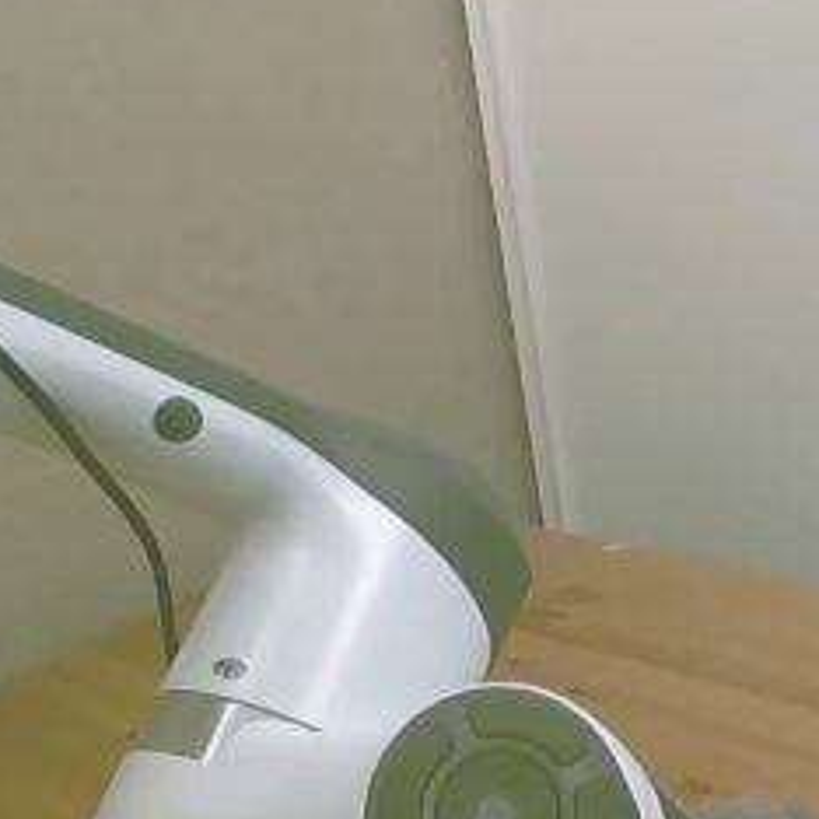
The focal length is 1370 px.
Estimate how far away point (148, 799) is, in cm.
39.2
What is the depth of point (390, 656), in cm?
42.1
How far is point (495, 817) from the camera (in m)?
0.350
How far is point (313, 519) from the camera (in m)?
0.435
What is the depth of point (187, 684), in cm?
41.7
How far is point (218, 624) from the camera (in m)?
0.427
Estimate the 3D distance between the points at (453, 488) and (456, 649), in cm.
5.2
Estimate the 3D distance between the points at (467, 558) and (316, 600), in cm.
5.2
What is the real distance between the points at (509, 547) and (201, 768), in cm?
12.1
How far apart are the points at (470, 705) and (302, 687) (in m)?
0.068
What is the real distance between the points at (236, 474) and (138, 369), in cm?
4.6
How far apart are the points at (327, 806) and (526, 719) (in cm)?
5.8
